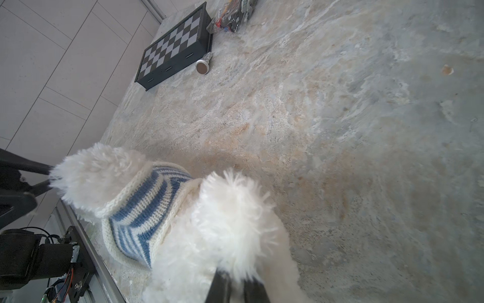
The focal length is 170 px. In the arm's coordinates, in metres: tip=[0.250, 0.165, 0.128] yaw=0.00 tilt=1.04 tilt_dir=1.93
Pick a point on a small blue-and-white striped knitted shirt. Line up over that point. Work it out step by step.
Small blue-and-white striped knitted shirt: pixel (137, 221)
Going straight down, the gripper lands at: (285, 258)
Gap right in the image: about -0.078 m
Gap up in the image: about 0.025 m
Image right, in the arm's axes = (cos(yaw), sin(yaw)) = (cos(0.00), sin(0.00)) = (1.000, 0.000)
Image up, in the arm's axes = (-sin(yaw), cos(yaw)) = (0.000, 1.000)
Move = gap right * image right + gap up * image up = -0.078 * (1.000, 0.000) + 0.025 * (0.000, 1.000) = (-0.078, 0.025) m
New position = tip + move = (0.250, 0.165) + (-0.078, 0.025) = (0.172, 0.190) m
Length of the move = sqrt((-0.078)^2 + 0.025^2) = 0.082 m
Lined up before moving (within 0.02 m)? 0.082 >= 0.02, so no
